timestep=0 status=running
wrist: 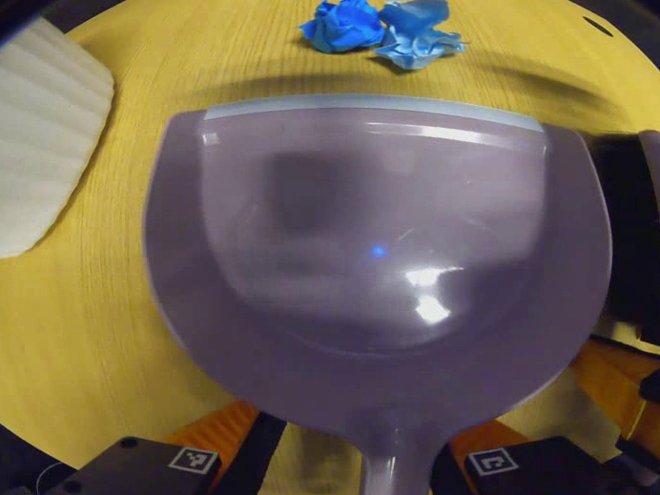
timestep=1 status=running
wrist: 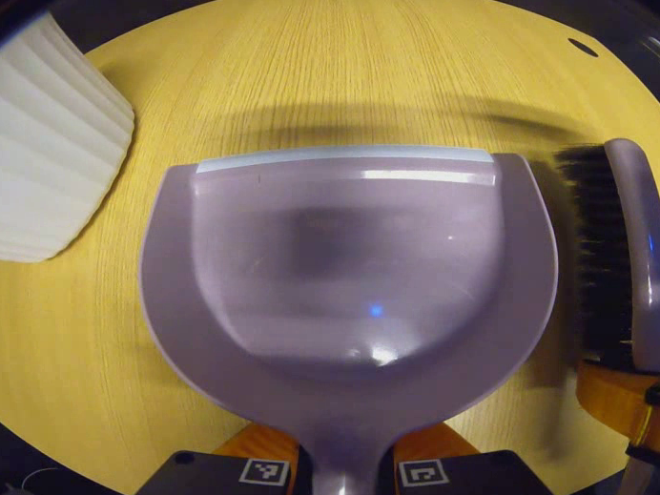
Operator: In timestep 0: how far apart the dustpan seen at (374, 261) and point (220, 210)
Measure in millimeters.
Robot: ~84 mm
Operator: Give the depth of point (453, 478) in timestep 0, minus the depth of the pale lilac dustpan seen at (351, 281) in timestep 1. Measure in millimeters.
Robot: -78 mm
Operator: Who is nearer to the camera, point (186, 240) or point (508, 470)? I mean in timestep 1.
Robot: Point (508, 470)
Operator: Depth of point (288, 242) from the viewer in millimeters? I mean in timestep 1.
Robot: ~148 mm
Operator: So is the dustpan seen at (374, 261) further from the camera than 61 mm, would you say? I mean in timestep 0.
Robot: Yes
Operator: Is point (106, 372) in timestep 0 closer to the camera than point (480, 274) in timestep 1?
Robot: No
